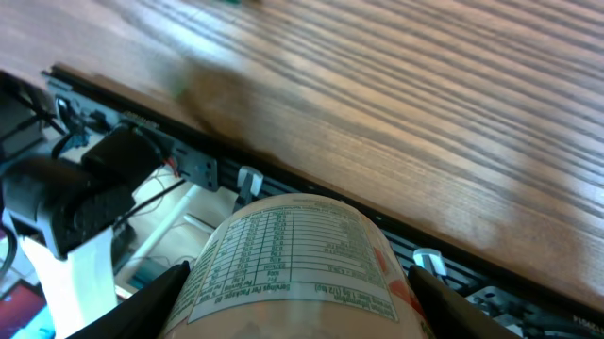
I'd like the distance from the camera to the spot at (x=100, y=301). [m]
~0.33 m
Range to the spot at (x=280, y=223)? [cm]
~8 cm
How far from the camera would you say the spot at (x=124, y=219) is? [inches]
~13 in
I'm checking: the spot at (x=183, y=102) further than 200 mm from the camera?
yes
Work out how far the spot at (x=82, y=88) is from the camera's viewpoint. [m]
~0.36 m
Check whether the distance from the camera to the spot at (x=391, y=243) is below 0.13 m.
no
